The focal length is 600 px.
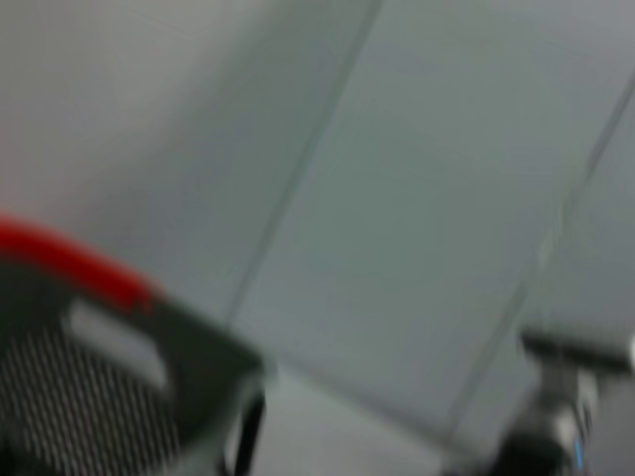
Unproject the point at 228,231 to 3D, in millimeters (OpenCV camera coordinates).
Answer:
(-115, -15, 841)

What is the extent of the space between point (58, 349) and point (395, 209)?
56.8cm

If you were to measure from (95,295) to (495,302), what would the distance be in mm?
607

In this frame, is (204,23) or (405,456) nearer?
(204,23)

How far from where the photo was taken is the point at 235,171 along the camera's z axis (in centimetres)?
77.4

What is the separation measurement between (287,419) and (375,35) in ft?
1.857

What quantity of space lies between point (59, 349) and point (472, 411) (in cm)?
63.5

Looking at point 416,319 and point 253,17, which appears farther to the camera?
point 416,319

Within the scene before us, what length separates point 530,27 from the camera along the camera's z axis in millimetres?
845

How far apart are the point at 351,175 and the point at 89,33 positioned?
51.5cm

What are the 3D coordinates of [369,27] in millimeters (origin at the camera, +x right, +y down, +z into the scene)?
(87, -322, 907)

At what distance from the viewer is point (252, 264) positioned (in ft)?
3.200

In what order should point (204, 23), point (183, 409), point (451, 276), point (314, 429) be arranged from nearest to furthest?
point (183, 409) < point (204, 23) < point (314, 429) < point (451, 276)

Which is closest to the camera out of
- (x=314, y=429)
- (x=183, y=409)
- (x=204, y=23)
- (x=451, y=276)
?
(x=183, y=409)

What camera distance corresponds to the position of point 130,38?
19.91 inches

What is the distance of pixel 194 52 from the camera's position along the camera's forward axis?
1.932ft

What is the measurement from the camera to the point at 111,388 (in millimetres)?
438

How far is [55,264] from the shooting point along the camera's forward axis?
44.2 centimetres

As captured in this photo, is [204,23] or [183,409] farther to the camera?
[204,23]

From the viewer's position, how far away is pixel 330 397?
2.921ft

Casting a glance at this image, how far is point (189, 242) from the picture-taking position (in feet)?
2.480

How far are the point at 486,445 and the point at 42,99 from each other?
0.750m

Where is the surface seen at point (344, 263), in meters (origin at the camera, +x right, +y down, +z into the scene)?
(0.052, 0.032, 0.934)
